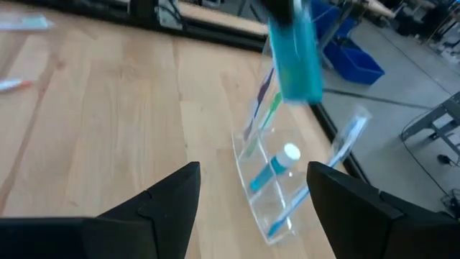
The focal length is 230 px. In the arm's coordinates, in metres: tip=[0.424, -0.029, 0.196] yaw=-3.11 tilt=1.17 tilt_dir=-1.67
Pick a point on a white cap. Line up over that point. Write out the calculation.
White cap: pixel (288, 155)
Spot straight below the gripper: below the picture
Offset right in the picture: about 0.091 m
Offset up in the picture: about 0.108 m
Picture right, in the arm's axes = (cos(yaw), sin(yaw)) = (cos(-3.11), sin(-3.11)) = (-1.000, -0.032)
Picture up, in the arm's axes = (-sin(yaw), cos(yaw)) = (0.032, -1.000)
Move = offset right * picture right + offset up * picture up = 0.091 * (-1.000, -0.032) + 0.108 * (0.032, -1.000) = (-0.088, -0.111) m
Target = tip + move = (0.424, -0.029) + (-0.088, -0.111) = (0.336, -0.140) m
Length of the move = sqrt((-0.088)^2 + (-0.111)^2) = 0.142 m
Lined up to begin with (within 0.02 m)? 0.142 >= 0.02, so no
